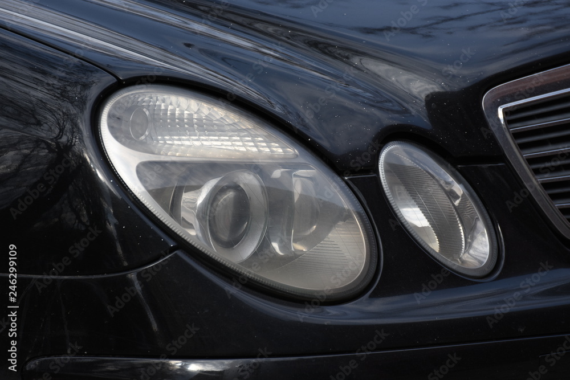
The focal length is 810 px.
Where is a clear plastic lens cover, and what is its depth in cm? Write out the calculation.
Location: (239, 192)
Edges: (105, 105), (369, 276)
Size in pixels = sqrt((369 - 105)^2 + (276 - 105)^2) = 315 px
Real size: about 34.8 cm
Distance = focal length * real size / size in pixels = 810 * 34.8 / 315 = 89.5 cm
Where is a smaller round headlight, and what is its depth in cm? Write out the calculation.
Location: (439, 208)
Edges: (386, 144), (490, 271)
Size in pixels = sqrt((490 - 386)^2 + (271 - 144)^2) = 164 px
Real size: about 19.1 cm
Distance = focal length * real size / size in pixels = 810 * 19.1 / 164 = 94.3 cm
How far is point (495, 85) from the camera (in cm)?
103.6
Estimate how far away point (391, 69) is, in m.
1.029
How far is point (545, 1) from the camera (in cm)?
115.3
